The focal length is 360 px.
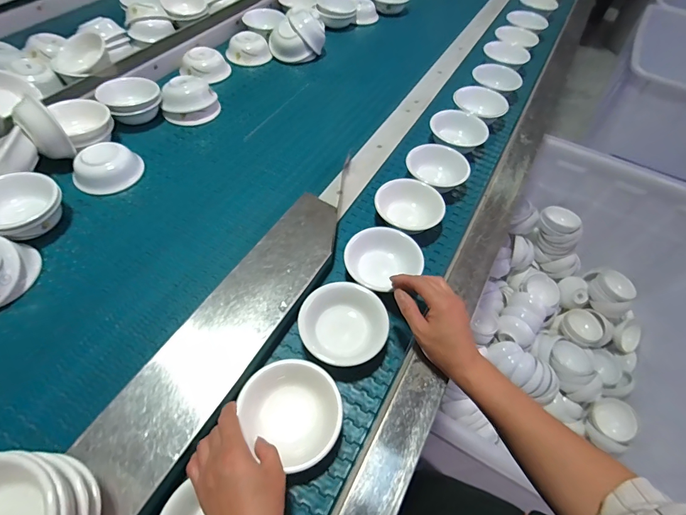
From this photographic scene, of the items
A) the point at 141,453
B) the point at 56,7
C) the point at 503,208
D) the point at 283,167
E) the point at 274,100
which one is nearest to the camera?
the point at 141,453

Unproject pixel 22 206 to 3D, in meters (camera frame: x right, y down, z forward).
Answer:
(-0.475, -0.076, 0.541)

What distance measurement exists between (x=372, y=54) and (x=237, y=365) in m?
0.887

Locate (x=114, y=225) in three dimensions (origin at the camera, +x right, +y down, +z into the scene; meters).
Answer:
(-0.366, -0.052, 0.584)

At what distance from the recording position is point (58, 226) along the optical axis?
0.571 metres

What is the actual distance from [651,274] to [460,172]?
2.907 ft

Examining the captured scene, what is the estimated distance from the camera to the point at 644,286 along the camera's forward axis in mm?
1156

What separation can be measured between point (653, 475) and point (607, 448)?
10.7 centimetres

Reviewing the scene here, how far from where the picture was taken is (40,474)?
26.9 centimetres

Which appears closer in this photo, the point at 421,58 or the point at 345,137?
the point at 345,137

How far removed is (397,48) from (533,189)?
63.1cm

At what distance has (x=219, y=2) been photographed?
0.994 metres

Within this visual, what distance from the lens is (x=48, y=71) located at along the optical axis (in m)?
0.749

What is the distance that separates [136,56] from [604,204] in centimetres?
136.1

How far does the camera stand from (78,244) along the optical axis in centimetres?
55.7

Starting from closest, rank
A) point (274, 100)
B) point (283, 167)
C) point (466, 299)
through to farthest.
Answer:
point (466, 299), point (283, 167), point (274, 100)

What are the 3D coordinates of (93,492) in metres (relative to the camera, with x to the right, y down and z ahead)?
(-0.211, 0.198, 0.308)

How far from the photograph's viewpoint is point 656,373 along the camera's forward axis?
109.8cm

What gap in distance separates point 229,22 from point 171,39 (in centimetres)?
15.6

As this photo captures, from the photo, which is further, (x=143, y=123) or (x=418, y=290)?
(x=143, y=123)

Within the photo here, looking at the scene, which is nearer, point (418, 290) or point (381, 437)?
point (381, 437)

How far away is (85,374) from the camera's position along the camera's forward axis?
44.6 centimetres

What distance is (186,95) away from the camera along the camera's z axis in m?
0.726
